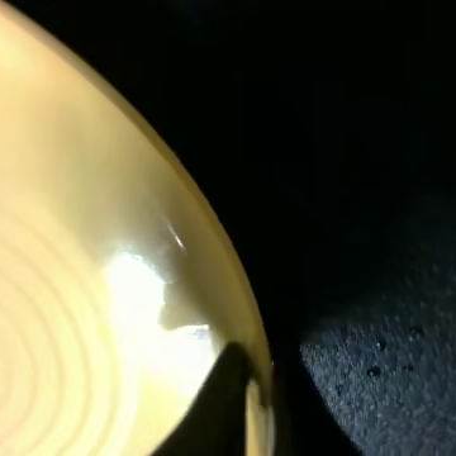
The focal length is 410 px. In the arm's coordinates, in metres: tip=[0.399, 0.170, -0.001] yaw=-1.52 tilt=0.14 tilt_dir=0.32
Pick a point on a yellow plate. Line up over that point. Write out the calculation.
Yellow plate: pixel (53, 303)
Going straight down, the gripper lands at: (255, 359)
Offset right in the picture ≈ -0.049 m
Offset up in the picture ≈ 0.014 m
Picture right, in the arm's axes = (cos(yaw), sin(yaw)) = (cos(-1.52), sin(-1.52)) = (0.051, -0.999)
Picture up, in the arm's axes = (-sin(yaw), cos(yaw)) = (0.999, 0.051)
Move = offset right · picture right + offset up · picture up = -0.049 · (0.051, -0.999) + 0.014 · (0.999, 0.051) = (0.011, 0.050) m
Target = tip + move = (0.399, 0.170) + (0.011, 0.050) = (0.410, 0.220) m
Distance to move = √(0.011² + 0.050²) = 0.051 m
Lined up to begin with (within 0.02 m)? 0.051 ≥ 0.02, so no
